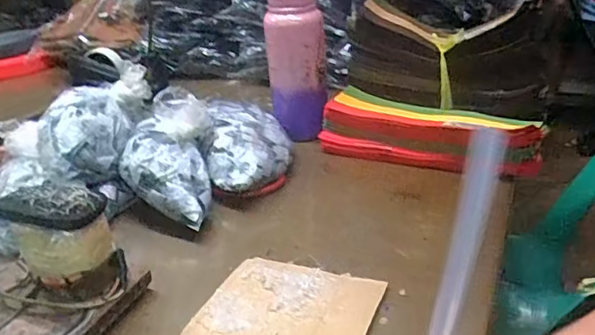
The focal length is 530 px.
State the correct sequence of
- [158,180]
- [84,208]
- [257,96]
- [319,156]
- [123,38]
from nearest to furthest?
[84,208] → [158,180] → [319,156] → [257,96] → [123,38]

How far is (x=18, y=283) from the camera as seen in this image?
0.544 metres

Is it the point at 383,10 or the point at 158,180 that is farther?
the point at 383,10

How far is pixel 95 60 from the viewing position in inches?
43.03

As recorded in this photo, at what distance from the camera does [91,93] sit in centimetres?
75.9

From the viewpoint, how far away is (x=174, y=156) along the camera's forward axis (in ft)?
2.215

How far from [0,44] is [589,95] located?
246.2 centimetres

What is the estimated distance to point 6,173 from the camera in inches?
27.12

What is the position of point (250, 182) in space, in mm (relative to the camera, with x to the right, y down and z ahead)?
(-61, 20, 694)

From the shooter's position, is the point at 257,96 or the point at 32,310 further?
the point at 257,96

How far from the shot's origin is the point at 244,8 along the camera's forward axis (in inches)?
43.67

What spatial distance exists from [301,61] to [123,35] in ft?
2.091

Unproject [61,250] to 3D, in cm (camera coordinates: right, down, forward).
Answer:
(-21.5, 7.5, 48.8)

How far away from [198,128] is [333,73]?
1.369 ft

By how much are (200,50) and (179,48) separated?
53 mm

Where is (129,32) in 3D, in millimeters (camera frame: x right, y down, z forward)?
(-398, -320, 1268)

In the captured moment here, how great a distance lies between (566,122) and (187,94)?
2.306m

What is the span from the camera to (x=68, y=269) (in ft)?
1.618

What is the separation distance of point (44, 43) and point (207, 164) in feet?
2.559

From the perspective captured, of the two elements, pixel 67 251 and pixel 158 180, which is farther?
pixel 158 180

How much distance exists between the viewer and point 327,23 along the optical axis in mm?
1054

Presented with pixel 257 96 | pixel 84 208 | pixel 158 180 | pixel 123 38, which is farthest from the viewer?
pixel 123 38

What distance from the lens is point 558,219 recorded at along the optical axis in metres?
0.944
